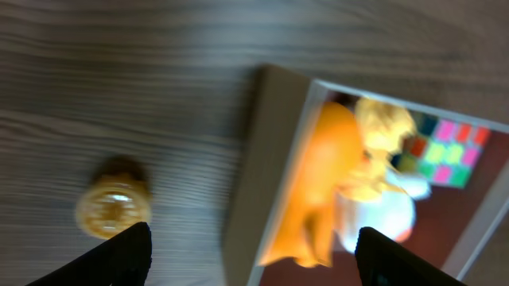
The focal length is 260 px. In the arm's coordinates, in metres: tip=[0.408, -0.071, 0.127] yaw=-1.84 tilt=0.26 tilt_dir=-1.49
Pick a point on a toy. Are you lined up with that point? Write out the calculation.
Toy: at (441, 154)
Where the gripper would land: (216, 126)
Error right in the picture ≈ 0.175 m
Error up in the picture ≈ -0.016 m
Picture right, in the arm's axes = (cos(yaw), sin(yaw)) = (cos(-1.84), sin(-1.84)) = (-0.266, -0.964)
Picture up, in the arm's axes = (-sin(yaw), cos(yaw)) = (0.964, -0.266)
Move = error right · picture right + error up · picture up = 0.175 · (-0.266, -0.964) + (-0.016) · (0.964, -0.266) = (-0.062, -0.164) m
Goal = tip + move = (0.408, -0.071) + (-0.062, -0.164) = (0.346, -0.235) m
Distance to move = √((-0.062)² + (-0.164)²) = 0.175 m
Lined up (within 0.02 m)? 0.175 ≥ 0.02, so no
